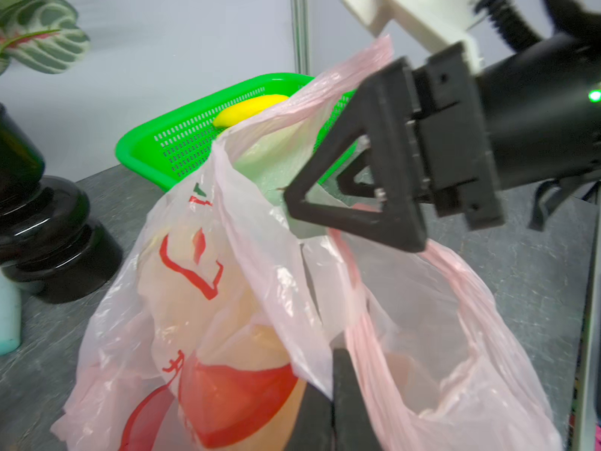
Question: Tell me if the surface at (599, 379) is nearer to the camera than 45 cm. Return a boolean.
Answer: true

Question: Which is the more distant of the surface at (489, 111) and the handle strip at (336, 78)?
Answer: handle strip at (336, 78)

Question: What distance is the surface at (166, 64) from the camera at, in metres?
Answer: 0.529

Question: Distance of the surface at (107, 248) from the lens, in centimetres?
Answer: 33.4

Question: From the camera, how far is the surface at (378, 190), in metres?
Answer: 0.099

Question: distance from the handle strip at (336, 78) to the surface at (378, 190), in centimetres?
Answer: 6.9

